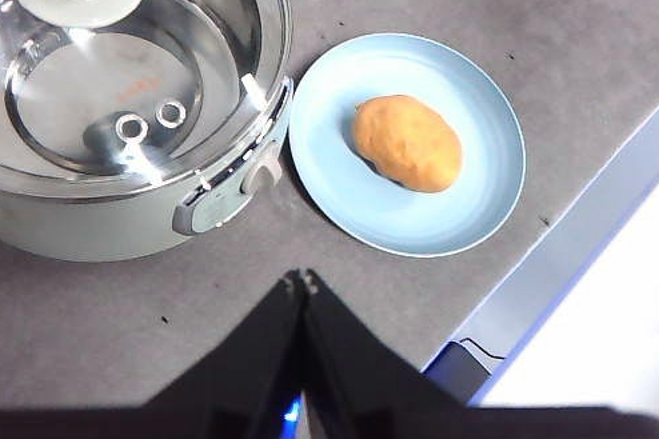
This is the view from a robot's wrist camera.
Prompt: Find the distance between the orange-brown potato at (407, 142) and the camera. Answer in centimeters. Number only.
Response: 45.9

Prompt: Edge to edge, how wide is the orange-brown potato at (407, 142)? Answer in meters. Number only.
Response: 0.065

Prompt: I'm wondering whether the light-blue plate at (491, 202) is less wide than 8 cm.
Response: No

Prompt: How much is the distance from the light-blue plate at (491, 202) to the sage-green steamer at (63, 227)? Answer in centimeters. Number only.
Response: 32.5

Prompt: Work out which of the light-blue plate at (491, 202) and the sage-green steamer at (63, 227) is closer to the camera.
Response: sage-green steamer

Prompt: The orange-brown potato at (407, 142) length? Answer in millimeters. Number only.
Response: 93

